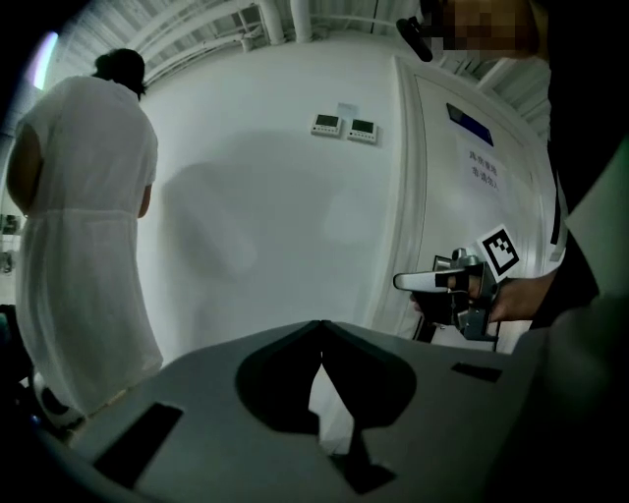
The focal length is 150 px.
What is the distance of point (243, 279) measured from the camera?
403 millimetres

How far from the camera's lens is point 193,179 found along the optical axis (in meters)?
0.416

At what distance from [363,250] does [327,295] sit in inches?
6.08

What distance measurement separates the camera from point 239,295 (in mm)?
404

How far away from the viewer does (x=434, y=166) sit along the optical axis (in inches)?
14.71

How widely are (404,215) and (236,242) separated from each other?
47.5cm

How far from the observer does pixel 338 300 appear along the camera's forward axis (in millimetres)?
389

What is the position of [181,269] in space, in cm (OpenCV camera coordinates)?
(-47.8, 7.0, 41.7)

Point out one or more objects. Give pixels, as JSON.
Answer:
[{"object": "person", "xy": [85, 227]}, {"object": "door", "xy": [473, 187]}]

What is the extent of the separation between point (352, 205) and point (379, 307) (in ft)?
0.919

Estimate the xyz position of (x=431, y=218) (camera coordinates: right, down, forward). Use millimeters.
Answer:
(348, -95, 377)

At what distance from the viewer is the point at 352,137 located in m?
0.378

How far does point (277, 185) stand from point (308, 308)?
0.360 meters

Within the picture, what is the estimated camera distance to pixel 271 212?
1.309 ft

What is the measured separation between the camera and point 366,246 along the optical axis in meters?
0.384

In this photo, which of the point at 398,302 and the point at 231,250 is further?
the point at 231,250
